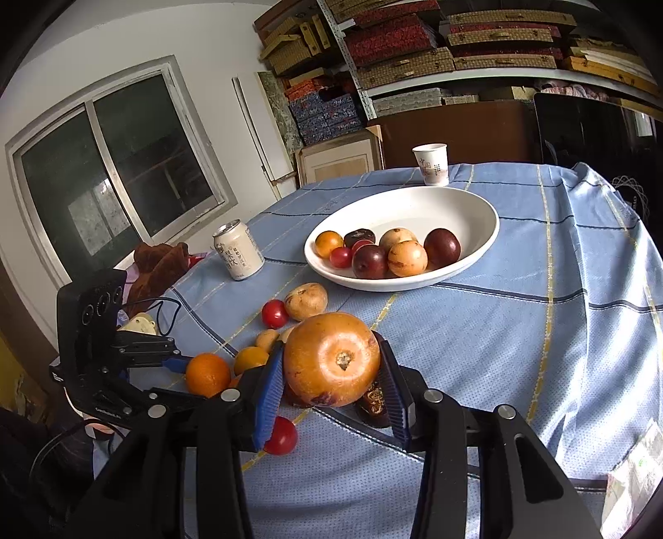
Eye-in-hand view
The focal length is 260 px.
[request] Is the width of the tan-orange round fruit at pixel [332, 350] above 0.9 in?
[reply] yep
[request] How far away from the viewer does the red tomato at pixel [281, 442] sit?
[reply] 5.7 in
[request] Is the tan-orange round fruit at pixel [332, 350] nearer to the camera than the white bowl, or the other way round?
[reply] the tan-orange round fruit
